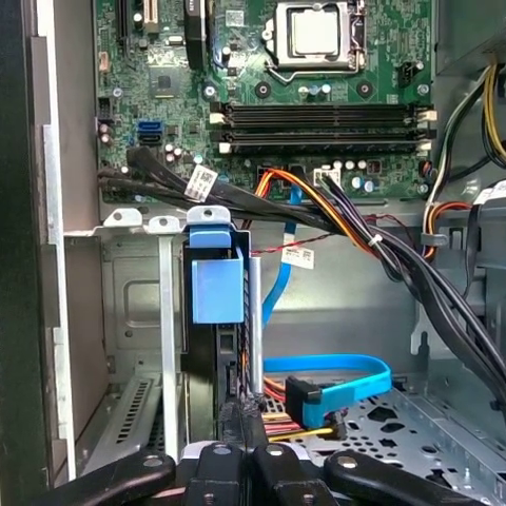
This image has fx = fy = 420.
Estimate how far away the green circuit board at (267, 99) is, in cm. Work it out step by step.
Real size ≈ 23.9 cm
Edges: (99, 99), (430, 99)
Size in pixels = 430 - 99 = 331 px
Distance from the camera = focal length · real size / size in pixels = 420 · 23.9 / 331 = 30.3 cm
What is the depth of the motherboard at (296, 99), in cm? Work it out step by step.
Real size ≈ 24.0 cm
Edges: (98, 99), (430, 99)
Size in pixels = 430 - 98 = 332 px
Distance from the camera = focal length · real size / size in pixels = 420 · 24.0 / 332 = 30.4 cm
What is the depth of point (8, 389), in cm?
15.3
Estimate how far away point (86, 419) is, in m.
0.251
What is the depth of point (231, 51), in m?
0.299
